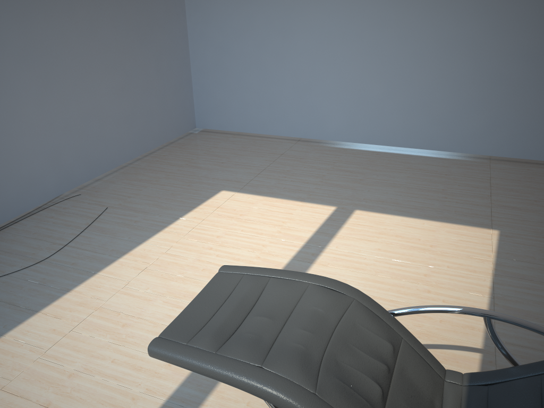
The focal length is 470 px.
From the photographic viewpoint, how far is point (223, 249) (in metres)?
3.74

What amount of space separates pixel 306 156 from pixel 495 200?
2.20 metres

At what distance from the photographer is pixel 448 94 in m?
5.45

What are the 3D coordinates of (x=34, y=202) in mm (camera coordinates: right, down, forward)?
(-2240, -13, 4440)

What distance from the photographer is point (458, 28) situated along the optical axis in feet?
16.9

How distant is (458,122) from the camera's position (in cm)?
553

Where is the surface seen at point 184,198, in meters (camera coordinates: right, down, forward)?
(-0.87, -0.05, 4.67)

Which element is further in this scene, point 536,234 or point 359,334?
point 536,234

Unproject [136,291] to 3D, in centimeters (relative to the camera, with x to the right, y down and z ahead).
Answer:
(-93, 60, 323)

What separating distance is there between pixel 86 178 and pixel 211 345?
3.84m

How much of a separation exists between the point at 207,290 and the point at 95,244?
2.16 meters

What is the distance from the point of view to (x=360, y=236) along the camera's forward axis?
3887 mm

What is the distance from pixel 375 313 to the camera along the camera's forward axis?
1.99 metres

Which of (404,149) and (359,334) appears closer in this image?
(359,334)

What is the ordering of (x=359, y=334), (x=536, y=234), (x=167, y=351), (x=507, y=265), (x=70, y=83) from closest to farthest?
(x=167, y=351) < (x=359, y=334) < (x=507, y=265) < (x=536, y=234) < (x=70, y=83)

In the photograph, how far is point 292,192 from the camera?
477 centimetres

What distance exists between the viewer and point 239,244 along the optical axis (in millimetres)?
3807

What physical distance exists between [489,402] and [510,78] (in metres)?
4.32

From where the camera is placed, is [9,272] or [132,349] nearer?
[132,349]

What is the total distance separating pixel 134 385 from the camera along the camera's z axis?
246cm

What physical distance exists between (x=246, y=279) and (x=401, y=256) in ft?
6.06

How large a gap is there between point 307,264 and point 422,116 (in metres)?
3.04

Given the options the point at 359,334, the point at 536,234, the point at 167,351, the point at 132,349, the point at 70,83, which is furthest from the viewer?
the point at 70,83
